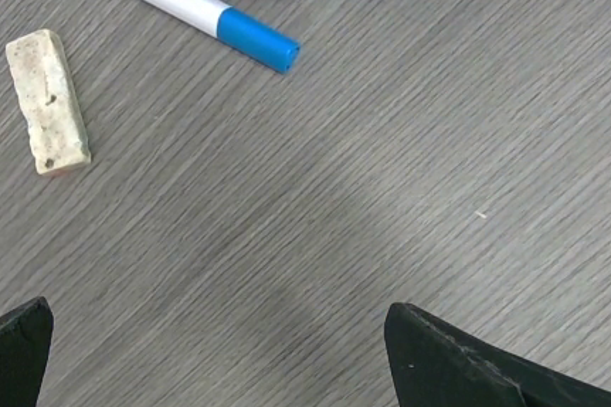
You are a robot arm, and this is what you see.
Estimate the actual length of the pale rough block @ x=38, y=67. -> Best guess, 55 mm.
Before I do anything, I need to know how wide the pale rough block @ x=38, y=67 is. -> Looks like 21 mm.
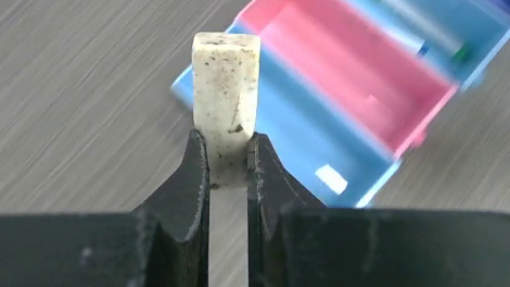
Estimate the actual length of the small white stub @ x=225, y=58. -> Best guess, 51 mm.
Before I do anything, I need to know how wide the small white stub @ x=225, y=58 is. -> Looks like 20 mm.
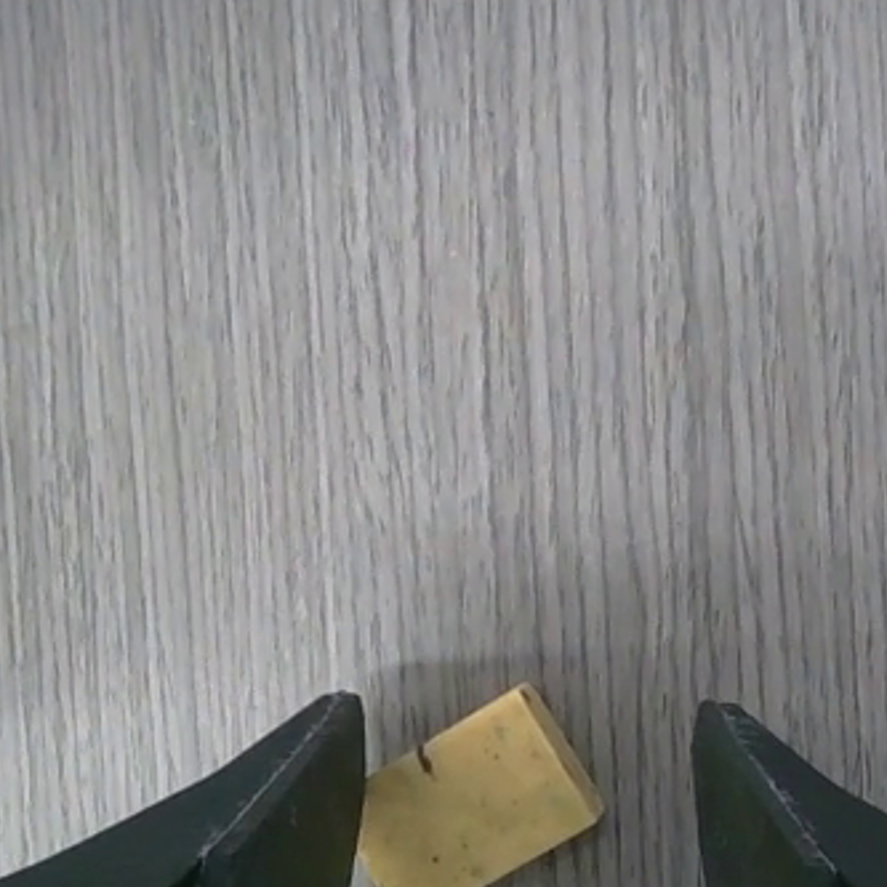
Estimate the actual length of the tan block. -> Best guess, 33 mm.
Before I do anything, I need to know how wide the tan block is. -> Looks like 21 mm.
